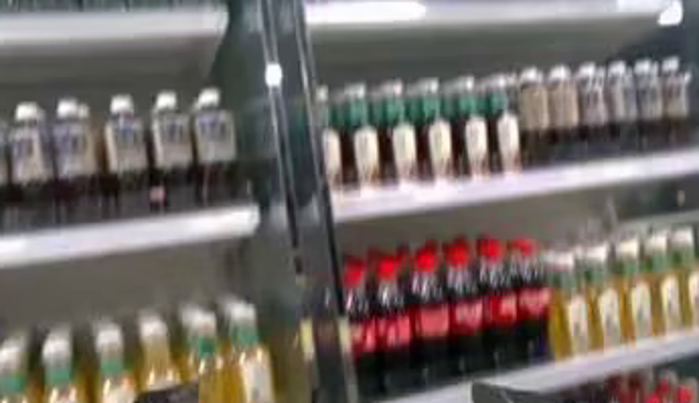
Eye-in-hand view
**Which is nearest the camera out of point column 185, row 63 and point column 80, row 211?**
That would be point column 80, row 211.

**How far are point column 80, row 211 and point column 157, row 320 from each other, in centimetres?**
The distance is about 20.8cm.

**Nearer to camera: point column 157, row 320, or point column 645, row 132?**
That's point column 157, row 320.

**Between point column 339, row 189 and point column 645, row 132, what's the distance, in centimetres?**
68.3cm or so.

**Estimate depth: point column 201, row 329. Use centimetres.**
Roughly 102.8cm from the viewpoint.

